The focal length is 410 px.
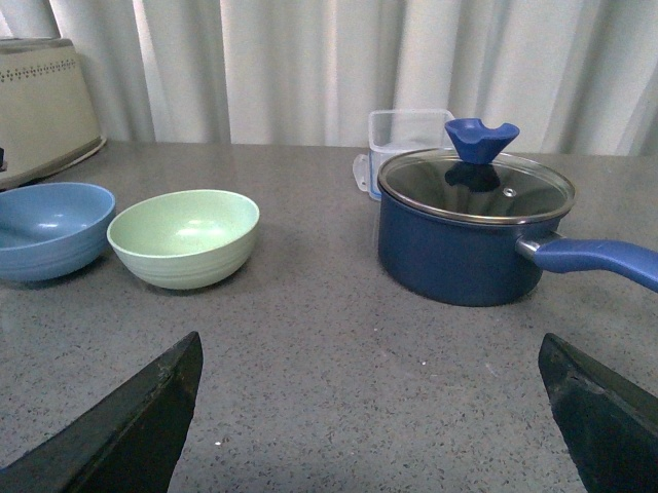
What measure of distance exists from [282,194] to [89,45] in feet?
1.540

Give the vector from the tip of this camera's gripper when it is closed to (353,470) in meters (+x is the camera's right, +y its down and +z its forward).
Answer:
(0.006, 0.103, 0.132)

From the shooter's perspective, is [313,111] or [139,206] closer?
[139,206]

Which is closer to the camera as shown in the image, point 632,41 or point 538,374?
point 538,374

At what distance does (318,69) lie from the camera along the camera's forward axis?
0.716m

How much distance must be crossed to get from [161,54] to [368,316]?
24.63 inches

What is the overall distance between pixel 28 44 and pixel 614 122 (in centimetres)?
95.5

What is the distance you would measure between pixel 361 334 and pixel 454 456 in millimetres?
116

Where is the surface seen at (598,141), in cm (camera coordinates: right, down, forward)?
(48.8, -20.0, 73.4)

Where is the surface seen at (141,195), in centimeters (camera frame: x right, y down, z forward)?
(-26.7, -7.9, 57.7)

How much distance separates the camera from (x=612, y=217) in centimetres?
51.7

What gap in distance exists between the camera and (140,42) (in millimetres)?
703

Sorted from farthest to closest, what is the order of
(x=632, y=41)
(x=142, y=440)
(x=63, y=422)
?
(x=632, y=41)
(x=63, y=422)
(x=142, y=440)

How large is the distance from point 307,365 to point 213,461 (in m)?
0.091

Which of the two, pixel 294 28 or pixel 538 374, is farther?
pixel 294 28

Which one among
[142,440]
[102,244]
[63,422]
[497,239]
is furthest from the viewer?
[102,244]

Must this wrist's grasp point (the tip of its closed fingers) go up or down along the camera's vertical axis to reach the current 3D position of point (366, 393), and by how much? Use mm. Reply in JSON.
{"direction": "down", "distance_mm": 75}

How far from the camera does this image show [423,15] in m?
0.632

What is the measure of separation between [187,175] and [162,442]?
616 mm

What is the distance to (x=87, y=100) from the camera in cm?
71.6

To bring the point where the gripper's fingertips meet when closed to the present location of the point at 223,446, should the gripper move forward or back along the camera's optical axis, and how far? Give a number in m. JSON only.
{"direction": "forward", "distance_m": 0.146}

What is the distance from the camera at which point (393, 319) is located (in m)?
0.345

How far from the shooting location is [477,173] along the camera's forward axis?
1.185 feet

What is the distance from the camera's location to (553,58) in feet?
2.143

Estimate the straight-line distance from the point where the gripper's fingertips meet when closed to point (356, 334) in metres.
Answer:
0.235

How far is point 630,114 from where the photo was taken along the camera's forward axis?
2.255 ft

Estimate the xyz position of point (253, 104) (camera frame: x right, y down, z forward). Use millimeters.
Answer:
(-139, -270, 746)
